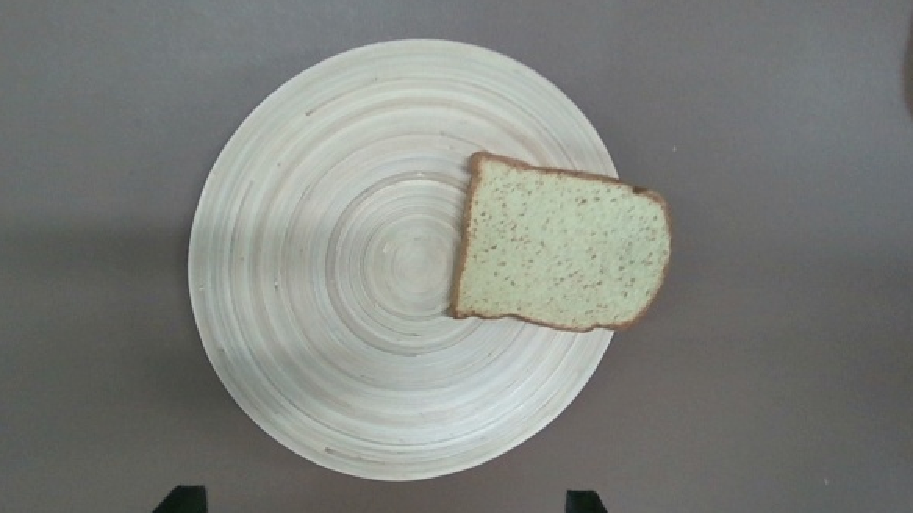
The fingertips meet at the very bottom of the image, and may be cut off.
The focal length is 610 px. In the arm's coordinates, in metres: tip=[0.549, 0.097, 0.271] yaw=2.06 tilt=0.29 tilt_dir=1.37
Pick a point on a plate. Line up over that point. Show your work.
Plate: at (325, 235)
Where the gripper would land: (326, 265)
Offset right in the picture: about 0.001 m
Offset up in the picture: about 0.021 m
Picture right, in the arm's axes = (cos(yaw), sin(yaw)) = (cos(2.06), sin(2.06)) = (-0.470, 0.883)
Picture up, in the arm's axes = (-sin(yaw), cos(yaw)) = (-0.883, -0.470)
Move = offset right * picture right + offset up * picture up = 0.001 * (-0.470, 0.883) + 0.021 * (-0.883, -0.470) = (-0.019, -0.009) m
Goal = tip + move = (0.549, 0.097) + (-0.019, -0.009) = (0.530, 0.088) m
Distance to move = sqrt((-0.019)^2 + (-0.009)^2) = 0.021 m
Lined up to begin with (within 0.02 m)? 0.021 >= 0.02, so no
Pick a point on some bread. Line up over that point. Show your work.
Bread: at (566, 251)
Where the gripper would land: (326, 265)
Offset right in the picture: about 0.160 m
Offset up in the picture: about 0.007 m
Picture right, in the arm's axes = (cos(yaw), sin(yaw)) = (cos(2.06), sin(2.06)) = (-0.470, 0.883)
Picture up, in the arm's axes = (-sin(yaw), cos(yaw)) = (-0.883, -0.470)
Move = offset right * picture right + offset up * picture up = 0.160 * (-0.470, 0.883) + 0.007 * (-0.883, -0.470) = (-0.081, 0.138) m
Goal = tip + move = (0.549, 0.097) + (-0.081, 0.138) = (0.468, 0.235) m
Distance to move = sqrt((-0.081)^2 + 0.138^2) = 0.160 m
Lined up to begin with (within 0.02 m)? 0.160 >= 0.02, so no
